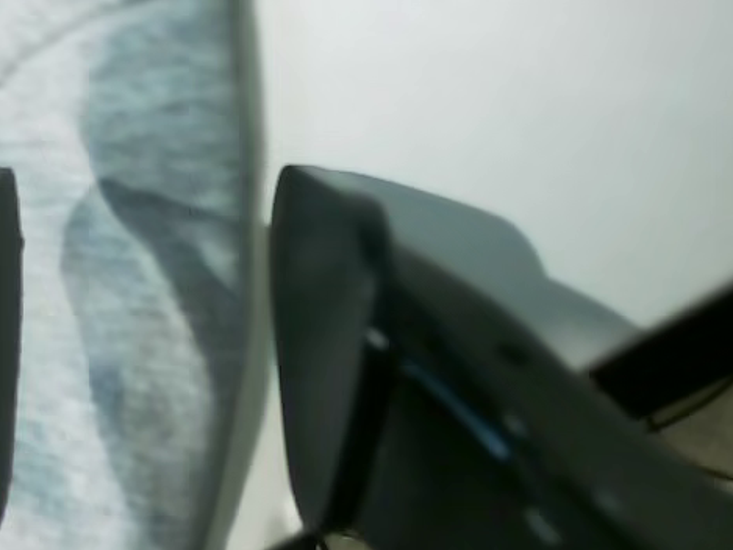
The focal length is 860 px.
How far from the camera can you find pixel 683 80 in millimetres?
104

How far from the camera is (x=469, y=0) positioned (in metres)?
0.11

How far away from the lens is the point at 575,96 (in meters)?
0.11

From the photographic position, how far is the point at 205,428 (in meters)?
0.13

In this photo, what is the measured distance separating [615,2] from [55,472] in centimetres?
10.8

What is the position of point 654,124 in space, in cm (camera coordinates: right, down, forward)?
(3.1, -1.7, 10.6)

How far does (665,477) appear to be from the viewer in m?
0.07

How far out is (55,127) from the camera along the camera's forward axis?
12.5 cm

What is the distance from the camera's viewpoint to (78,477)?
0.14 m

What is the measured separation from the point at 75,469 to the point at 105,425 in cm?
1.1

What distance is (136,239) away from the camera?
126 mm

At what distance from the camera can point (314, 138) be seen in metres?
0.12

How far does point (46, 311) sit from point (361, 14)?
0.07m

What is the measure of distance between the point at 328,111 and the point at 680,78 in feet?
0.13

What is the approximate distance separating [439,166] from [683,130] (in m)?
0.03

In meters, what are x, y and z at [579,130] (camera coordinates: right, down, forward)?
(0.024, -0.017, 0.108)

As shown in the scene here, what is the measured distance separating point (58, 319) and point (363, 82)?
0.203ft

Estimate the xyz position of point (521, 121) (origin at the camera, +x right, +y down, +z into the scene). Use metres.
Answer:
(0.018, -0.018, 0.108)
